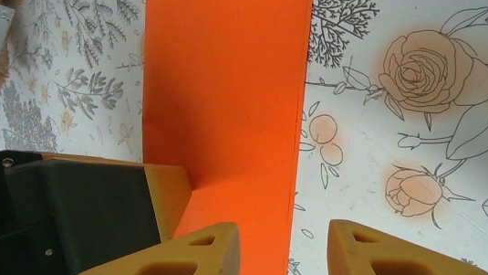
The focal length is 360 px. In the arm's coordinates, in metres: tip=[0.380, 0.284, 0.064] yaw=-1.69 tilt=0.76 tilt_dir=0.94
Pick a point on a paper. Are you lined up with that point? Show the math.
Paper: pixel (226, 71)
Going straight down, the gripper lands at: (368, 191)
Error right in the picture: about -0.069 m
Error up in the picture: about 0.042 m
Picture right, in the arm's axes = (cos(yaw), sin(yaw)) = (cos(-1.69), sin(-1.69)) = (-0.119, -0.993)
Picture up, in the arm's axes = (-sin(yaw), cos(yaw)) = (0.993, -0.119)
Move = error right * picture right + error up * picture up = -0.069 * (-0.119, -0.993) + 0.042 * (0.993, -0.119) = (0.050, 0.064) m
Target = tip + move = (0.380, 0.284) + (0.050, 0.064) = (0.430, 0.348) m
Length of the move = sqrt(0.050^2 + 0.064^2) = 0.081 m
Lined up (within 0.02 m)? 0.081 >= 0.02, so no
